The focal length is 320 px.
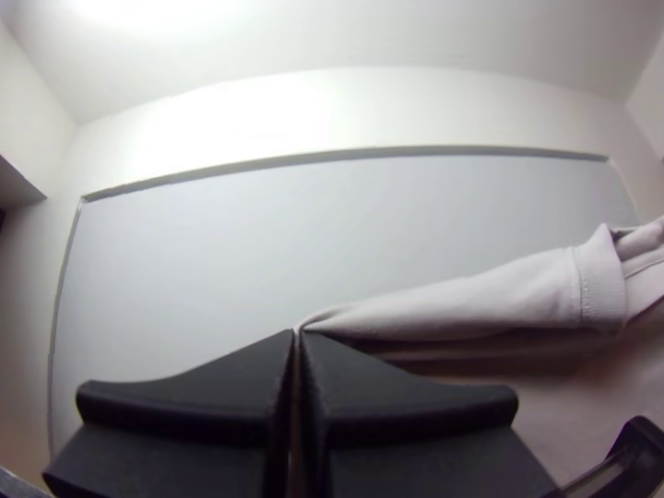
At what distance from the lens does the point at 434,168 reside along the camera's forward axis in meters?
0.763

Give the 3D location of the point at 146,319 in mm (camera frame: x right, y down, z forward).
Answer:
(-423, 163, 628)

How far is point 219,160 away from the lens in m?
0.799

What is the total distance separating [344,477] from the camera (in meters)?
0.034

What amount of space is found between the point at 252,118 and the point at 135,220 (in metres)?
0.451

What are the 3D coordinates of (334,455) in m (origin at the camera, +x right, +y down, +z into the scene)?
(0.001, 0.029, 0.038)

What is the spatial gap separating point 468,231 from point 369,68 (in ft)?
2.112

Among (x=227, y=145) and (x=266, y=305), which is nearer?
(x=266, y=305)

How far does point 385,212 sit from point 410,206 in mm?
63

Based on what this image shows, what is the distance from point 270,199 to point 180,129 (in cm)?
44.5

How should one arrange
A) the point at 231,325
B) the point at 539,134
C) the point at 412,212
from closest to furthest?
1. the point at 231,325
2. the point at 412,212
3. the point at 539,134

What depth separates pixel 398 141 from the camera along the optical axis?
2.584 feet

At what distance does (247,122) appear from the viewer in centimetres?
86.0

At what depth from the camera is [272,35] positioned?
81.3 centimetres

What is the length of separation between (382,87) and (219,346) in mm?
860

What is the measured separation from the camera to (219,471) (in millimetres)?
33

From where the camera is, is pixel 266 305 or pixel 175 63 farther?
pixel 175 63

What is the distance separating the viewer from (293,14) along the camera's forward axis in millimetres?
758

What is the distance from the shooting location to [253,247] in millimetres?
693

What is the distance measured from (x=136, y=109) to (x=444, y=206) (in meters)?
1.142

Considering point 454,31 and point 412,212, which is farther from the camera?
point 454,31

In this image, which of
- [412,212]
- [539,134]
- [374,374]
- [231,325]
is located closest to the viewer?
[374,374]

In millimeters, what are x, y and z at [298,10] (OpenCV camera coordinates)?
(-76, -709, 748)
